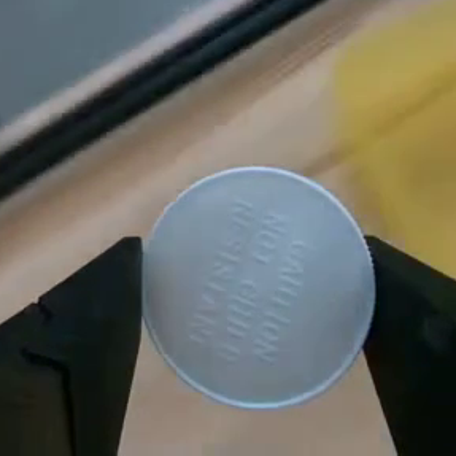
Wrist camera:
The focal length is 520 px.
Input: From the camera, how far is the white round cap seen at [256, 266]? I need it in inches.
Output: About 3.8 in from the camera.
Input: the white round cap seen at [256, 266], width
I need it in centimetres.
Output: Around 4.3 cm, I'd say.
